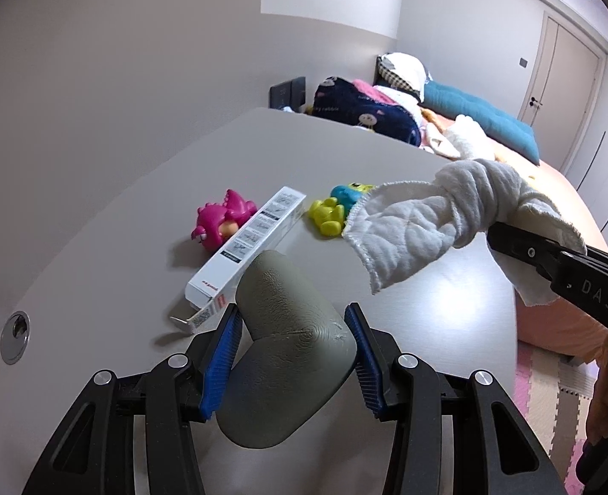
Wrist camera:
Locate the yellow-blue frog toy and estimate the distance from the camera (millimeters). (335,205), 261 mm
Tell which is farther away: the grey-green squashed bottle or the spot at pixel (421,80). The spot at pixel (421,80) is deeper.
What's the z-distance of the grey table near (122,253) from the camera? 223 mm.
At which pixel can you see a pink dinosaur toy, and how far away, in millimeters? (225,225), 216 mm
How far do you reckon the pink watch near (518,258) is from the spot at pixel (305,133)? I can't tell, because I don't see any pink watch.
